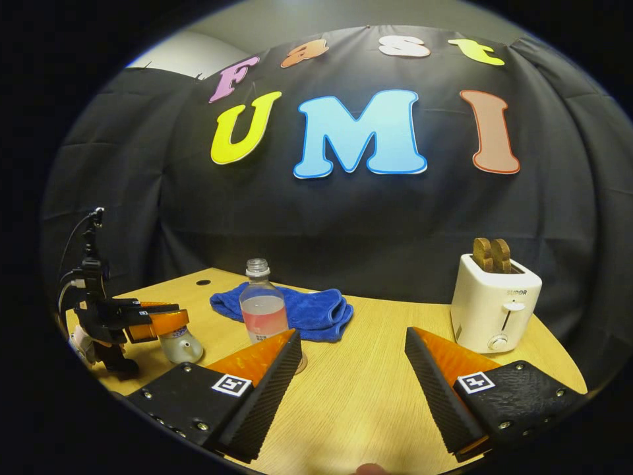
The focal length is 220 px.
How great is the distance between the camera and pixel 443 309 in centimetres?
41.8

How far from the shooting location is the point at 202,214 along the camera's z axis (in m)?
0.823

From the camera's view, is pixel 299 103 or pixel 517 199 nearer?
pixel 517 199

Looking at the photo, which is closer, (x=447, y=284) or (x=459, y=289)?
(x=459, y=289)

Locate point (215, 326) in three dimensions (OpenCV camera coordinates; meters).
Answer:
(-0.245, 0.226, 0.410)

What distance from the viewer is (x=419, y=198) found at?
0.453 meters

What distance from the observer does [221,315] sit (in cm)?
46.9

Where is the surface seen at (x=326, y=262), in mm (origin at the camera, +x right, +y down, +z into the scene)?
(28, 81, 592)

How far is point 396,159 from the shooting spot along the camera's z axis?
0.462m

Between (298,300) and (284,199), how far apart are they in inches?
13.14

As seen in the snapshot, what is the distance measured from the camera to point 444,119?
15.34 inches

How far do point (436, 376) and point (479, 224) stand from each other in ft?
1.563

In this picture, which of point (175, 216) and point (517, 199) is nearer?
point (517, 199)

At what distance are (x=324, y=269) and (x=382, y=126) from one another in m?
0.479

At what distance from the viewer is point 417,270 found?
0.479 meters

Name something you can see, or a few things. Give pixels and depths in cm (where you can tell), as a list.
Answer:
- teapot (182, 344)
- white toaster (495, 307): 20.1 cm

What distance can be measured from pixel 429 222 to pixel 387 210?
0.360 ft

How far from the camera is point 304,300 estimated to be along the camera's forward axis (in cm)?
47.2
